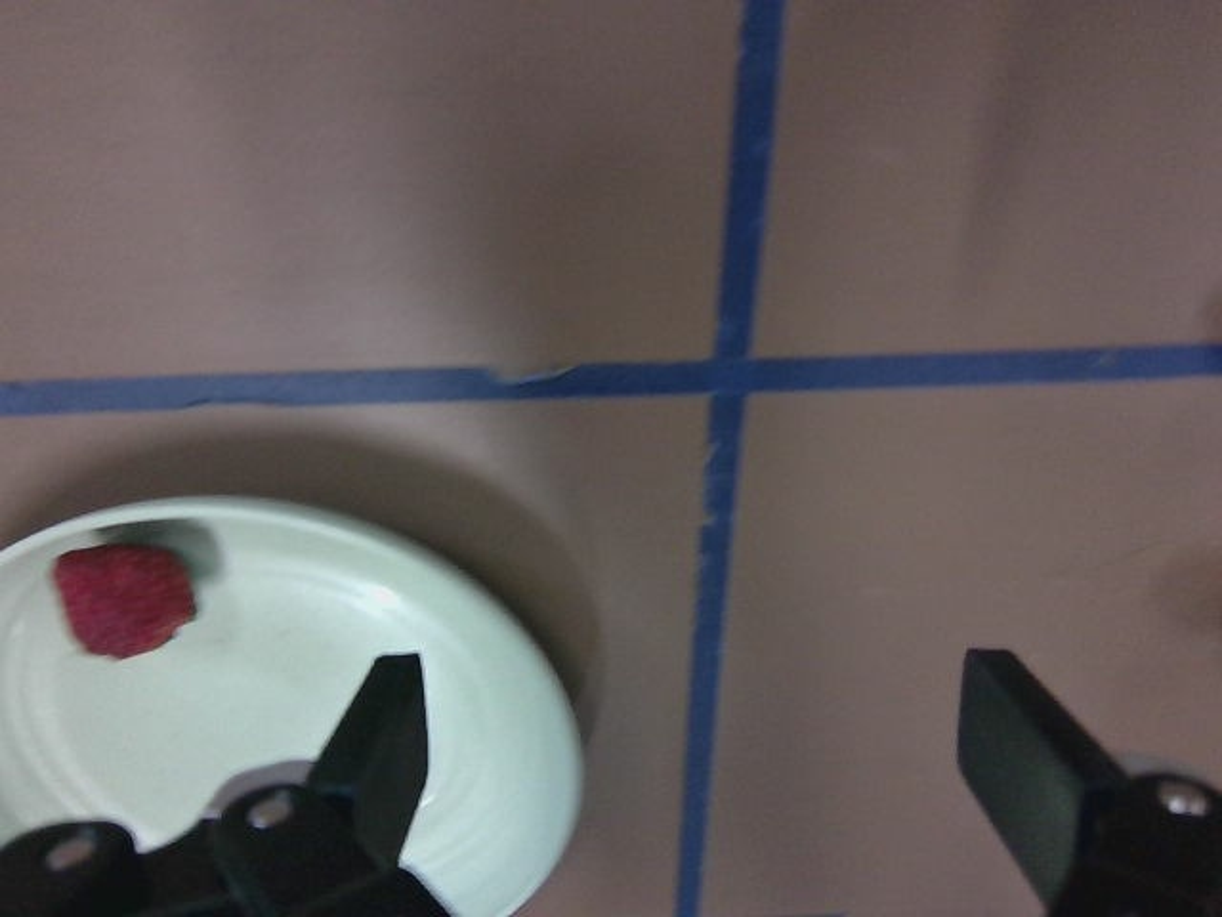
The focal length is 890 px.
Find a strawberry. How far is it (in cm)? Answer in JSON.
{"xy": [125, 593], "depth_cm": 23.5}
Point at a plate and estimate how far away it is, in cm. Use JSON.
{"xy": [308, 593], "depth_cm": 25.7}
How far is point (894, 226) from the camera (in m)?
0.212
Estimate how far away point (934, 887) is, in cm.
33.5
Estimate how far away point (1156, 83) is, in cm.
19.4
